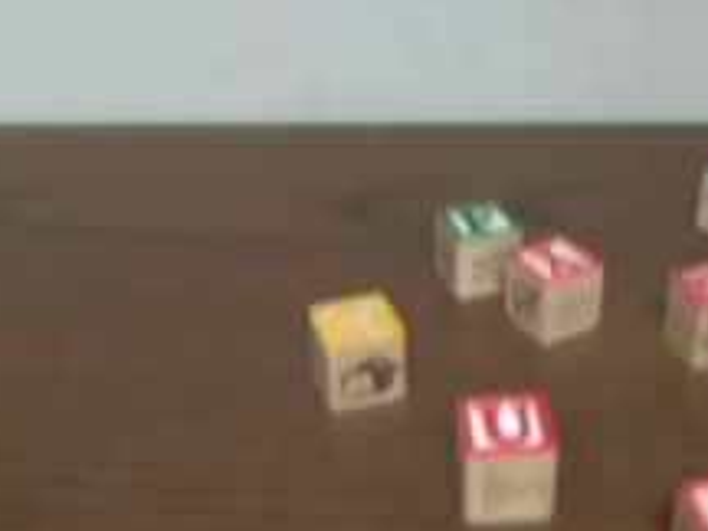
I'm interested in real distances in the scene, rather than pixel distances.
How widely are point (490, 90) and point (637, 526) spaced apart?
33.1 centimetres

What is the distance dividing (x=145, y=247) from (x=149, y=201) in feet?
0.154

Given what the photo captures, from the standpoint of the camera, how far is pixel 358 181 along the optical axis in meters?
0.570

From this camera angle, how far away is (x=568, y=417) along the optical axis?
0.395m

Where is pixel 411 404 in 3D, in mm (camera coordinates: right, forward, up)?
(23, 409, -53)

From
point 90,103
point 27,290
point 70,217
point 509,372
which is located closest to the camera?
point 509,372

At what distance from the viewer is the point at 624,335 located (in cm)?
43.9

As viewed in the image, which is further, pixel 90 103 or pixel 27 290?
pixel 90 103

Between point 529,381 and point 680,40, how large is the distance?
276 millimetres

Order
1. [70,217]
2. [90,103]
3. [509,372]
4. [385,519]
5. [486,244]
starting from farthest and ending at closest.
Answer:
1. [90,103]
2. [70,217]
3. [486,244]
4. [509,372]
5. [385,519]

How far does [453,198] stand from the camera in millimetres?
550

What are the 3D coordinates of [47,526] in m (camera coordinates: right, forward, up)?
(-0.099, 0.366, -0.086)

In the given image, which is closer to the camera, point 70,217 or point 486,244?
point 486,244

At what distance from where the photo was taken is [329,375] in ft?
1.302

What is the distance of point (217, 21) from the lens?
2.011 feet

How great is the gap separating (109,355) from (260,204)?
13.5 cm

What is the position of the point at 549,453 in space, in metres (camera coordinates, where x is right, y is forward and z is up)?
(0.063, 0.337, -0.060)

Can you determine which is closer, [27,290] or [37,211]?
[27,290]

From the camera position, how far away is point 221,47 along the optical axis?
0.621 m

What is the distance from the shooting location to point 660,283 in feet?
1.540

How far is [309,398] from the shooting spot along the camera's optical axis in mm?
415

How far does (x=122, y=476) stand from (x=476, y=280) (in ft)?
0.555

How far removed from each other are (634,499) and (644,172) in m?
0.257
